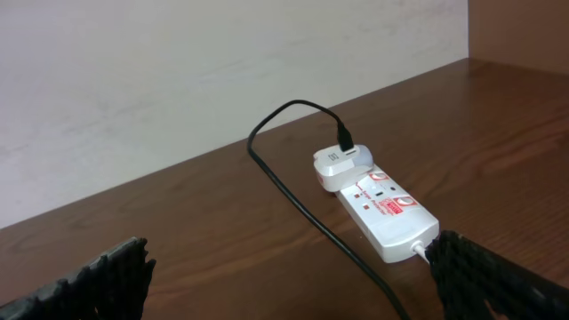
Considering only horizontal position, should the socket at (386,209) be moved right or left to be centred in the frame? left
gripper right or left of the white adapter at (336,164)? left
